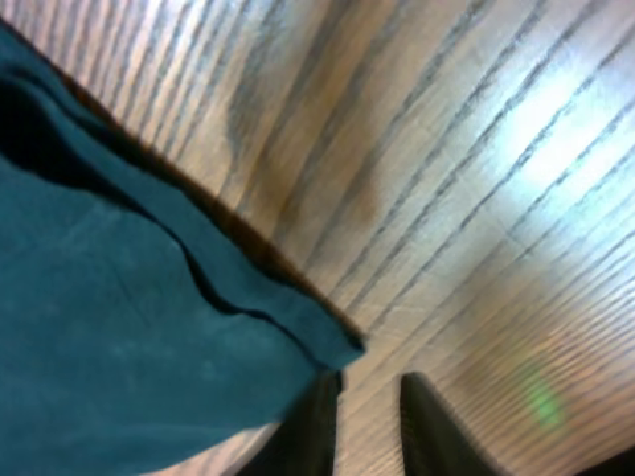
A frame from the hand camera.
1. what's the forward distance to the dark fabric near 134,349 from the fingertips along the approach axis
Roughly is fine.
39 millimetres
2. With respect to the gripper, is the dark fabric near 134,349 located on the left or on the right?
left
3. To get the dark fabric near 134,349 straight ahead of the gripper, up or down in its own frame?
down
